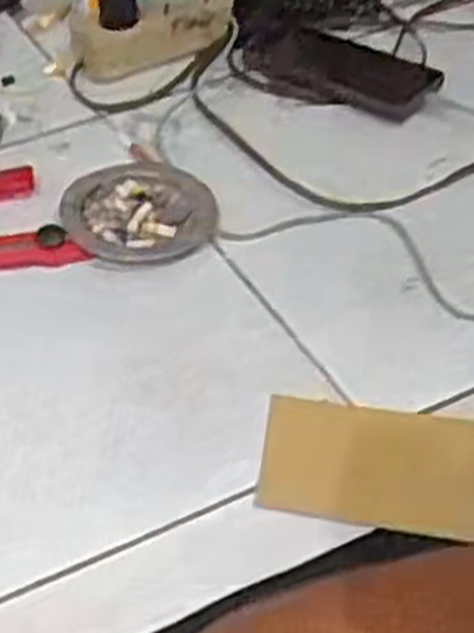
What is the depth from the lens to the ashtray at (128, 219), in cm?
78.4
